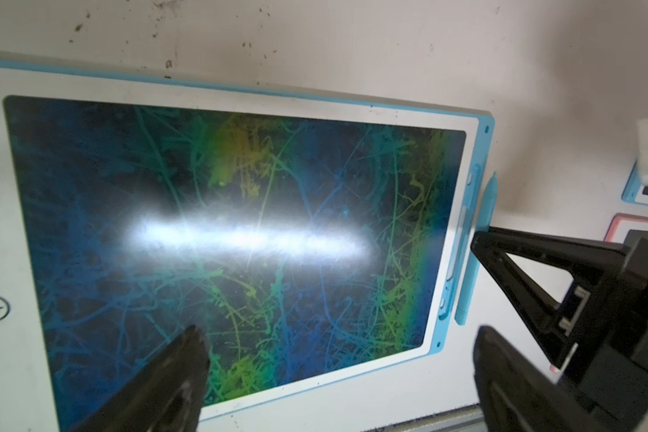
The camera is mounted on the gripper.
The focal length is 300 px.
1. find the forward offset of the stylus at [488, 199] from the fingertips along the approach axis
[mm] Format: JSON
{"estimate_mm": 132}
2. Left or right: where is the stylus at [488, 199] relative to the jaws? Format: JSON
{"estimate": "right"}
